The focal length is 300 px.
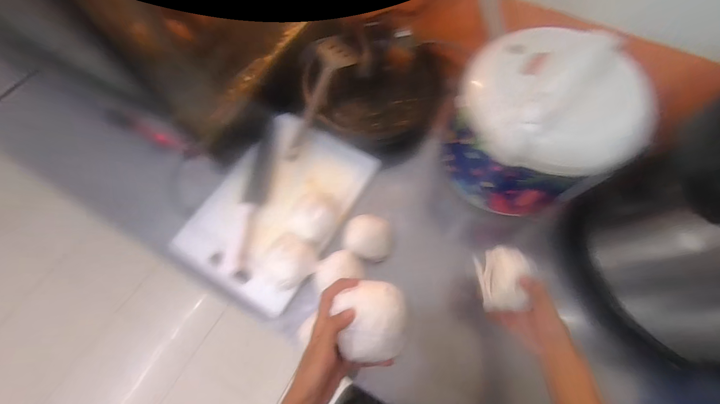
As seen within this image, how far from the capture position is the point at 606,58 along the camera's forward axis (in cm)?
42.5

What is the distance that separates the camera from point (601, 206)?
0.527 m

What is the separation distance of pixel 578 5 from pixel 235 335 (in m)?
1.499

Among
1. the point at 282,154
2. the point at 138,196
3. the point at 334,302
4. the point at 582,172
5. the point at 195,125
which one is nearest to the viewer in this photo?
the point at 334,302

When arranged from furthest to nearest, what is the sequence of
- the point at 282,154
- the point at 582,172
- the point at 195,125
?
the point at 282,154
the point at 195,125
the point at 582,172

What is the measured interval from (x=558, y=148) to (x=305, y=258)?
0.409 metres

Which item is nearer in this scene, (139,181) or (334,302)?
(334,302)

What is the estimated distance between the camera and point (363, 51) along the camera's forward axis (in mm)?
622

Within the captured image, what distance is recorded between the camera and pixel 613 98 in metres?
0.395

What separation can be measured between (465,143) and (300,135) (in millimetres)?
308

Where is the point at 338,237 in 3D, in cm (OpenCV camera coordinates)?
(-4.1, 6.5, 56.2)

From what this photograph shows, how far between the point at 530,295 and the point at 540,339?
62mm

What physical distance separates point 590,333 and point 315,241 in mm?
534

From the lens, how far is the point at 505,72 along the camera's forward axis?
0.431 metres

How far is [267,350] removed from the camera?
1286mm

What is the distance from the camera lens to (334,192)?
1.921ft

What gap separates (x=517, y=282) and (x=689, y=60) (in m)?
0.408

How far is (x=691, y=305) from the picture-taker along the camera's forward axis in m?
0.390

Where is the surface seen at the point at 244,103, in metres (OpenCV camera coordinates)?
(-0.205, -0.175, 0.538)

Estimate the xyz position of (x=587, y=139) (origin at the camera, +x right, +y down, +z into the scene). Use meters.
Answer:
(0.291, -0.081, 0.388)

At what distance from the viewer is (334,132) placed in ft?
1.984

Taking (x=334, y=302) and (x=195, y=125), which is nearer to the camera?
(x=334, y=302)

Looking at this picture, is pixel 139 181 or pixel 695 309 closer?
pixel 695 309
